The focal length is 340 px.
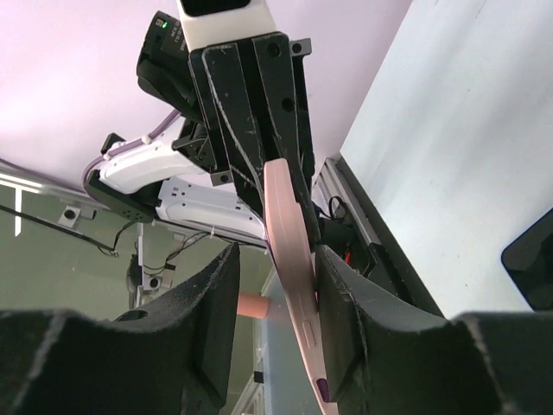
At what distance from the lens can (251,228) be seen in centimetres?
56.1

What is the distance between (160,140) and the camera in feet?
1.336

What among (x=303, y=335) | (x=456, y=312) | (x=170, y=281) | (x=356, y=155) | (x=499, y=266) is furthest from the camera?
(x=170, y=281)

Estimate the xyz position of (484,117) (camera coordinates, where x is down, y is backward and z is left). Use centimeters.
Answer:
(-10.8, -39.2, -23.9)

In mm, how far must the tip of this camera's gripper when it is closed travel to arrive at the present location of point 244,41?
133

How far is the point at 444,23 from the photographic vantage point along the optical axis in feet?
1.733

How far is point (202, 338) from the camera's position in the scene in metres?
0.076

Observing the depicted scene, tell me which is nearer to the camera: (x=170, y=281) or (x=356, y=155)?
(x=356, y=155)

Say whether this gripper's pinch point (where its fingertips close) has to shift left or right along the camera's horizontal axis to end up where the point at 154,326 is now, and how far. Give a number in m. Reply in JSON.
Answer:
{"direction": "left", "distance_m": 0.022}

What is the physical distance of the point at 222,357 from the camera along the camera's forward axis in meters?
0.102

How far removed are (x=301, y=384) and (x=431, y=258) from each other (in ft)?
1.273

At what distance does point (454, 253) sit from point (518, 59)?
225 mm

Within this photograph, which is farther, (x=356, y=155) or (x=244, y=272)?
(x=244, y=272)

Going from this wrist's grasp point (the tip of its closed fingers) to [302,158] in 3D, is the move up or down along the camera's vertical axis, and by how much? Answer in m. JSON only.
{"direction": "up", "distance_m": 0.053}

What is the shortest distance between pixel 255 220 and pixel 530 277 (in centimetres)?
37.4

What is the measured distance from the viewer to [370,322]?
0.065 metres

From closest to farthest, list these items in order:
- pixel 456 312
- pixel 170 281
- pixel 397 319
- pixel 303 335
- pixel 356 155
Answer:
pixel 397 319
pixel 303 335
pixel 456 312
pixel 356 155
pixel 170 281

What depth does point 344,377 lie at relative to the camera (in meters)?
0.080

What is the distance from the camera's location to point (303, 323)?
134 mm

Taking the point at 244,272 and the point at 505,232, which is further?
the point at 244,272

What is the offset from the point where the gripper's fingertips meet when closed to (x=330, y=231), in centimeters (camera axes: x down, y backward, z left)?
(2.1, -43.8, -8.8)

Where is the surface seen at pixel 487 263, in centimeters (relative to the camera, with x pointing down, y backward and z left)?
(5.3, -33.2, -20.6)

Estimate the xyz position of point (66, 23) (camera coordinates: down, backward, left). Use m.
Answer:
(-0.375, -0.674, 0.431)

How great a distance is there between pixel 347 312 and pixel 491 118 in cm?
39.9

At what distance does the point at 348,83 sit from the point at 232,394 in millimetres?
945

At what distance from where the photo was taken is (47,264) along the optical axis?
41.51 inches

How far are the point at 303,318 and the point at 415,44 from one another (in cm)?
62.3
